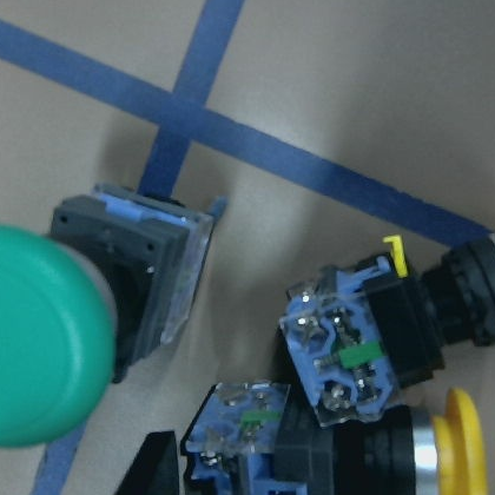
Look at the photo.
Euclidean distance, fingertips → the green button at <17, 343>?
approximately 10.2 centimeters
